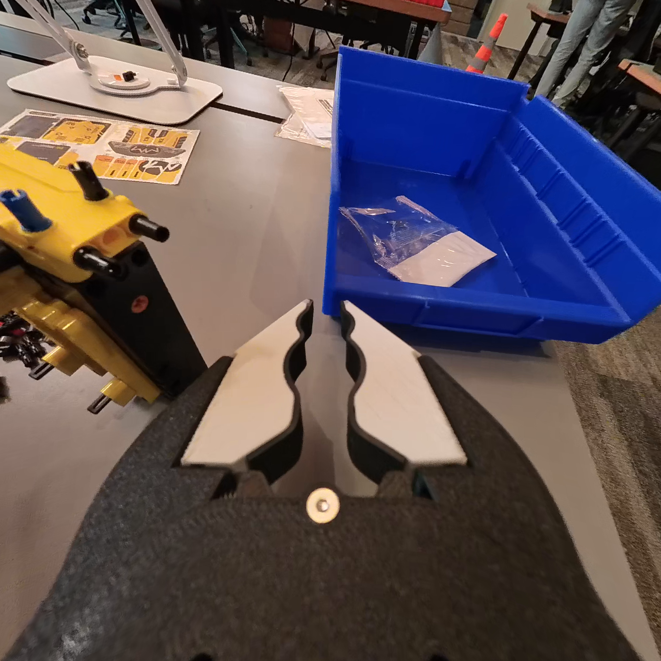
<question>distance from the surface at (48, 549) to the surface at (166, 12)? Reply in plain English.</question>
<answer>roughly 249.2 cm</answer>
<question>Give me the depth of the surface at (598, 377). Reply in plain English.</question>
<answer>About 113.1 cm.</answer>
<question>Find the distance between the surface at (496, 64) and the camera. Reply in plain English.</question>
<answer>That's 386.9 cm.</answer>
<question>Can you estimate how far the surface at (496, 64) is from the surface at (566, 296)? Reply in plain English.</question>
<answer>Estimated: 560.6 cm.</answer>
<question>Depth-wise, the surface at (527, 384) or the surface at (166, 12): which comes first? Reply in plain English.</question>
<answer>Pretty sure it's the surface at (527, 384).</answer>
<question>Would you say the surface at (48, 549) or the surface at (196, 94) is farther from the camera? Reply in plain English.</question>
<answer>The farther one is the surface at (196, 94).</answer>
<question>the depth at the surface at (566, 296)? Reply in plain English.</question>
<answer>Around 22.2 cm.</answer>
